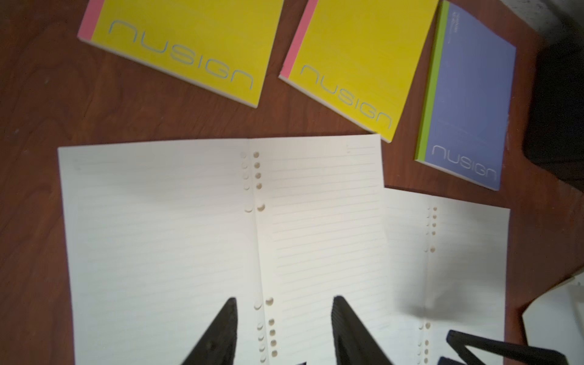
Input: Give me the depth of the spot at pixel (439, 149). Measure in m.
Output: around 0.262 meters
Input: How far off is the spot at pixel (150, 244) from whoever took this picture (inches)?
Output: around 6.9 inches
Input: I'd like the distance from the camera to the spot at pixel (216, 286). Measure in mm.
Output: around 188 millimeters
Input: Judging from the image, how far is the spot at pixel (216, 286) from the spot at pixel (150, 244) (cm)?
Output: around 6.7 centimeters
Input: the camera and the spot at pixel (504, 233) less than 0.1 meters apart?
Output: no
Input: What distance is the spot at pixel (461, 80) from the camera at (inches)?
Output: around 11.0 inches
